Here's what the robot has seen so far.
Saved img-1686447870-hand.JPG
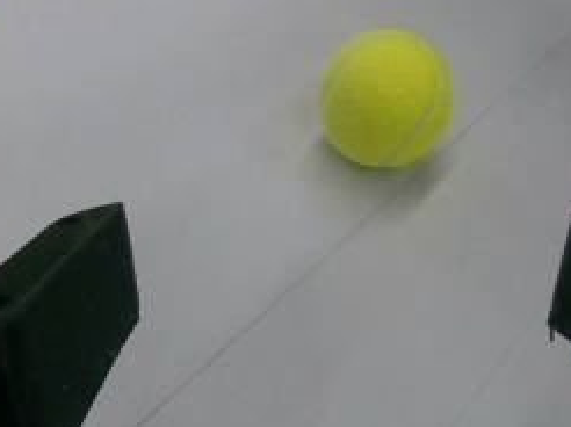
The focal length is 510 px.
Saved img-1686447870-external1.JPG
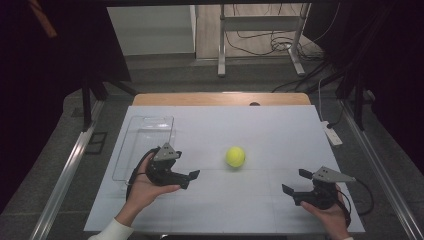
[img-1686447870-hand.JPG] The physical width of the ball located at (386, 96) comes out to 63 millimetres.
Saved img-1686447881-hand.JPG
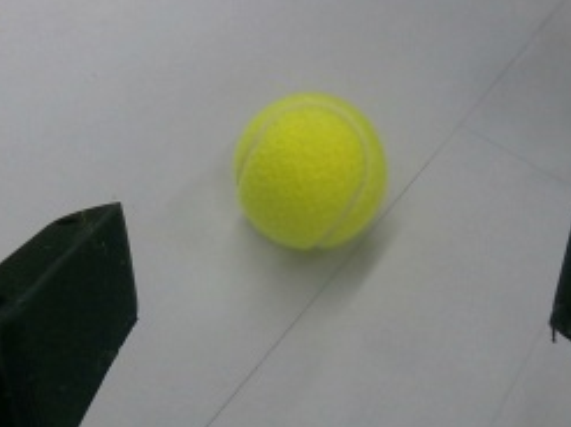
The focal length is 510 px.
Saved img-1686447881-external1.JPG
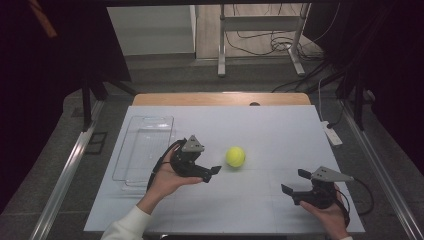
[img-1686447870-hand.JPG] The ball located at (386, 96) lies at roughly 226 millimetres from the camera.
